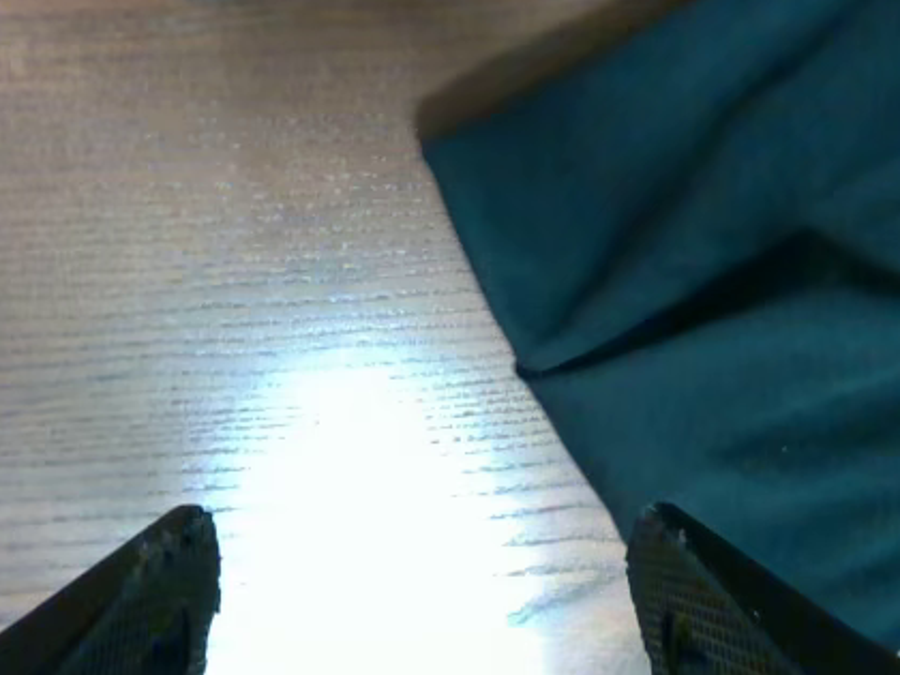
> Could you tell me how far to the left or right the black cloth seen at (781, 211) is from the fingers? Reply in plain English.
The lateral shift required before the jaws line up with the black cloth is 4.3 inches right.
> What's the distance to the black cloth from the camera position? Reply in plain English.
The depth of the black cloth is 8.3 inches.
